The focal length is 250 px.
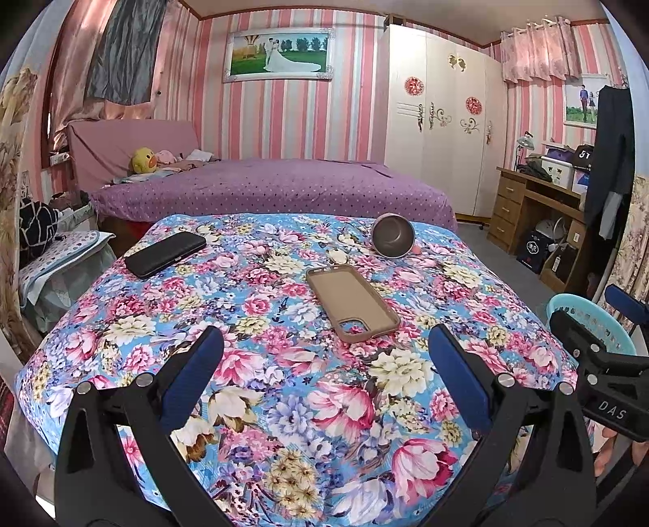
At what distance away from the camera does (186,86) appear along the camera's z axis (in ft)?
7.249

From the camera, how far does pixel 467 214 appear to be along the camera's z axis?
8.407 feet

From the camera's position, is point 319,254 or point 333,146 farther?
point 333,146

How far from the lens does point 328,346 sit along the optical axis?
0.246m

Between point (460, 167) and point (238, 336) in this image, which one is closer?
point (238, 336)

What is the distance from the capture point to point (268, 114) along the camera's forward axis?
258.1cm

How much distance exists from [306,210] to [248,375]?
95.4 centimetres

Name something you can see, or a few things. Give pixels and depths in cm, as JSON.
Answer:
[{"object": "wooden desk", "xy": [523, 207], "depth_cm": 161.1}, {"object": "purple bed", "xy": [284, 183], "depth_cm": 115.1}, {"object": "white wardrobe", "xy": [438, 134], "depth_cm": 218.9}, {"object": "yellow duck toy", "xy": [143, 160], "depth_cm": 143.8}, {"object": "floral cloth", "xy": [284, 405], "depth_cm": 17.7}]

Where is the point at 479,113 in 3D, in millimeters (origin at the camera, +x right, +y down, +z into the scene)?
(1737, -1623, 2063)

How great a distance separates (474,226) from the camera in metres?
2.481

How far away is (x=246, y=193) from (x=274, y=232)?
2.174 ft

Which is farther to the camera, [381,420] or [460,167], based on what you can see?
[460,167]

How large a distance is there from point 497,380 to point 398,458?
0.130 metres

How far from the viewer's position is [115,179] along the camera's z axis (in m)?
1.276

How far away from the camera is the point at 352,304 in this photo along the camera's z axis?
1.004ft

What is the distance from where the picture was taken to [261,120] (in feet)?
8.550

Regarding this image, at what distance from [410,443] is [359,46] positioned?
11.263 feet

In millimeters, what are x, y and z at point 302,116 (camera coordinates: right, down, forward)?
(-256, -1674, 2618)
